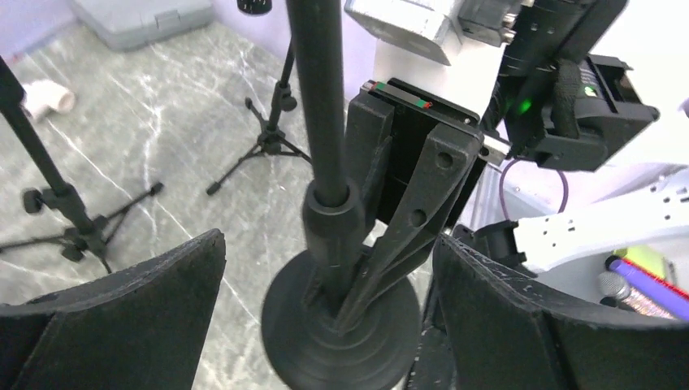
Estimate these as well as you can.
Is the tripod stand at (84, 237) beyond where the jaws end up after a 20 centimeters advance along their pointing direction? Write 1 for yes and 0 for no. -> 0
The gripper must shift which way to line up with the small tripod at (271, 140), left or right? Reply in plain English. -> Relative to my fingers, the small tripod at (271, 140) is on my left.
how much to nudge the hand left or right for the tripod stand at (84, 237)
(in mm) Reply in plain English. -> The TCP must translate sideways to align with the tripod stand at (84, 237), by 263 millimeters to the left.
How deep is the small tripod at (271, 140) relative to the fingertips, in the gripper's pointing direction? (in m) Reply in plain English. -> Looking down the gripper's axis, the fingertips are behind the small tripod at (271, 140) by 0.313 meters.
